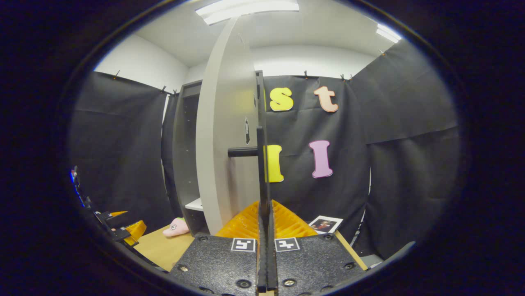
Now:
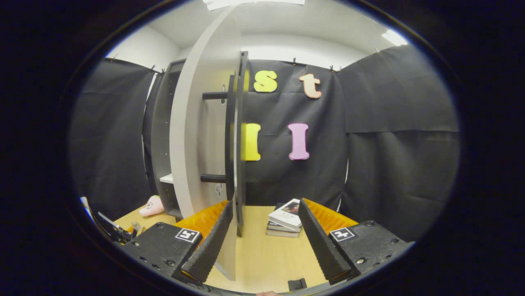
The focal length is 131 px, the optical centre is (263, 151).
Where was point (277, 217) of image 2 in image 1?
hidden
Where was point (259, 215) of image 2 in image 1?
hidden
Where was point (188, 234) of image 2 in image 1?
on the gripper
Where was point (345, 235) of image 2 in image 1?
on the gripper
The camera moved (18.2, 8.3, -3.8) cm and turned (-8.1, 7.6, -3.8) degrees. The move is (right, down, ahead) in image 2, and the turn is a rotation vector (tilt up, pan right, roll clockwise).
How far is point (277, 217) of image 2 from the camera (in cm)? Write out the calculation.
In image 1: hidden, so can't triangulate
Depth by eye: about 57.9 cm
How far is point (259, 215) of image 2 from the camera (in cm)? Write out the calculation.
In image 1: hidden, so can't triangulate
Depth by eye: about 76.8 cm
